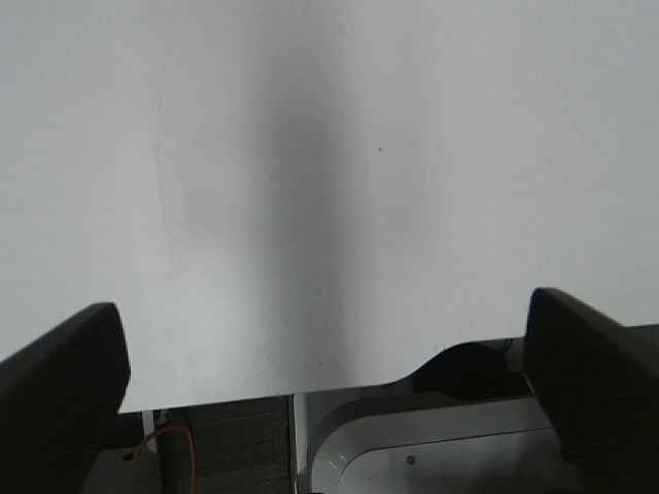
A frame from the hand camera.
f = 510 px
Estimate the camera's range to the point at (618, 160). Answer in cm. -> 35 cm.
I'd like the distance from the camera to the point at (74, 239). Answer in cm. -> 30 cm.
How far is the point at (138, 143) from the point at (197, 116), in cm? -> 4 cm.
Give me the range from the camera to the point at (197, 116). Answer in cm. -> 30 cm.
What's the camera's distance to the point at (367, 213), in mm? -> 327 mm.
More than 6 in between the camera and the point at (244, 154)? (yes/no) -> Yes.
